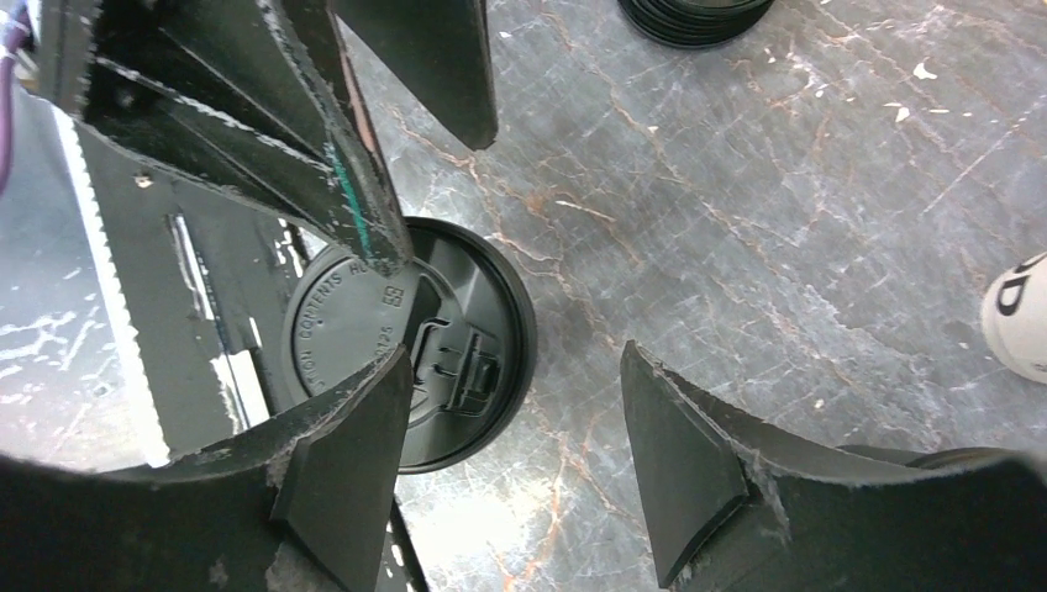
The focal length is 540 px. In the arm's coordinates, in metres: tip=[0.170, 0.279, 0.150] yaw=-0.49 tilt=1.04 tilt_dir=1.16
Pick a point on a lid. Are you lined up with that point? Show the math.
Lid: at (448, 308)
Where the gripper would land if it went straight down: (525, 360)
Gap right in the picture ≈ -0.023 m
Gap up in the picture ≈ 0.016 m
Picture right, in the arm's axes = (cos(yaw), sin(yaw)) = (cos(-0.49), sin(-0.49)) = (0.882, -0.471)
Picture up, in the arm's axes = (-sin(yaw), cos(yaw)) = (0.471, 0.882)
Move = gap right * picture right + gap up * picture up = -0.023 * (0.882, -0.471) + 0.016 * (0.471, 0.882) = (-0.013, 0.025) m
Goal = tip + move = (0.170, 0.279) + (-0.013, 0.025) = (0.157, 0.304) m
Length of the move = sqrt((-0.013)^2 + 0.025^2) = 0.028 m
Lined up (within 0.02 m)? 0.028 >= 0.02, so no
